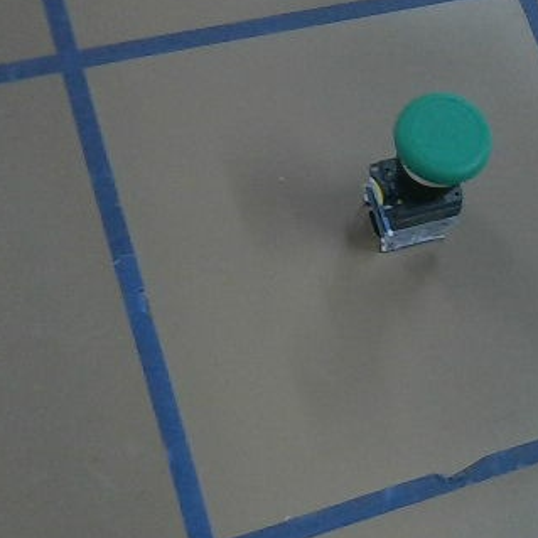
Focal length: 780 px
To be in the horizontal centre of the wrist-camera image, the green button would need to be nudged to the left.
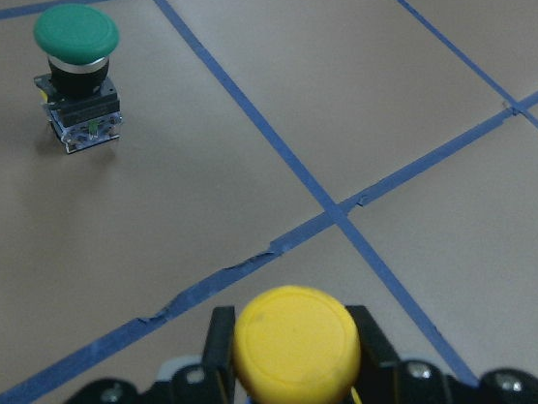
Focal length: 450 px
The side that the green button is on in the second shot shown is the left.
